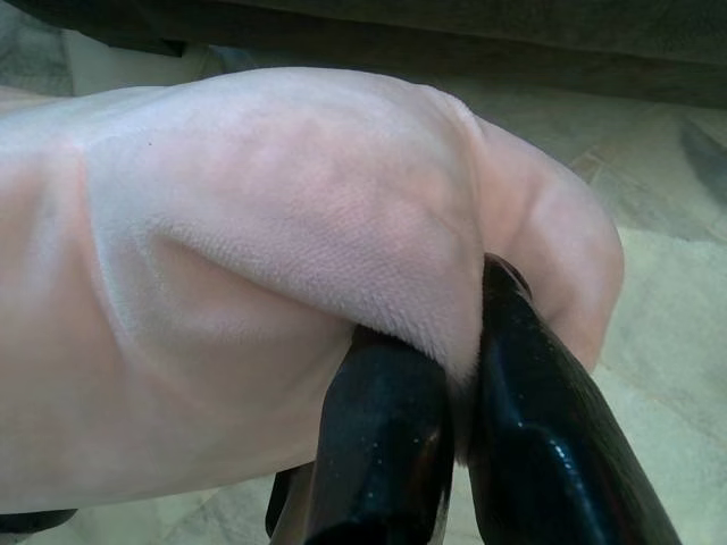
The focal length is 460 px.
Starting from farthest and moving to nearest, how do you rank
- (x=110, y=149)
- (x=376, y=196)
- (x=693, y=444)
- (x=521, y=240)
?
(x=693, y=444), (x=521, y=240), (x=110, y=149), (x=376, y=196)

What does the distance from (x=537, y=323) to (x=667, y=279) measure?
1.989ft

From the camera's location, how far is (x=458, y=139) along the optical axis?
9.8cm

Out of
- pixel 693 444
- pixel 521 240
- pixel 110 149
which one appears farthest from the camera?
pixel 693 444

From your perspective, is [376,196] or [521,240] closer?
[376,196]

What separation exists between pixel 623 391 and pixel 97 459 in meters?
0.593

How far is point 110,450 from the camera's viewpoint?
10.8 cm

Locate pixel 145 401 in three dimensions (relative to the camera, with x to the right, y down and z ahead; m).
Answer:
(-0.046, 0.029, 0.097)

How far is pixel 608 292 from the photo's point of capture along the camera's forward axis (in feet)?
0.344

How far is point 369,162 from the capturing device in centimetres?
6.5

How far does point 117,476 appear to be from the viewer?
11.6cm

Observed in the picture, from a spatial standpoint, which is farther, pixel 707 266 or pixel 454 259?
pixel 707 266

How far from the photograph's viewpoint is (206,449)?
110 millimetres

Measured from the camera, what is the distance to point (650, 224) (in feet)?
1.959

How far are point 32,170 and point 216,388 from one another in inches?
2.21

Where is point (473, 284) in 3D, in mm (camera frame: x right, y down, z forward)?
(15, 3, 64)

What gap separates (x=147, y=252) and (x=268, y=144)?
26 millimetres

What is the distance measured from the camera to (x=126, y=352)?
0.292 feet

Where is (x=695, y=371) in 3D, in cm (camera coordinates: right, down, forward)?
(40.2, 12.8, 54.9)

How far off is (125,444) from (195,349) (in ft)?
0.146

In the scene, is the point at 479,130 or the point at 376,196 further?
the point at 479,130

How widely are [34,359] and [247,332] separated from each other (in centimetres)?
4.9

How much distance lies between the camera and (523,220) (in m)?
0.106
